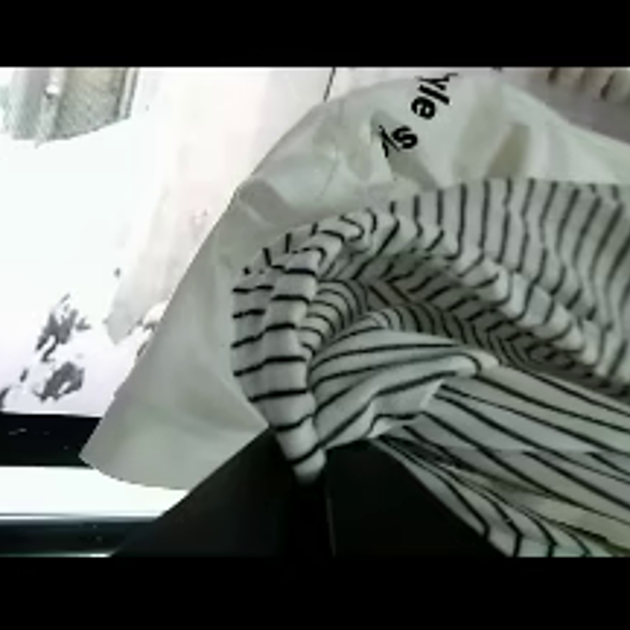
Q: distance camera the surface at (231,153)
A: 25.6 cm.
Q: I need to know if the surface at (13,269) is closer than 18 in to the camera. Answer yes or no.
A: Yes.
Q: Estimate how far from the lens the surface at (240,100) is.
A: 24.9 cm.
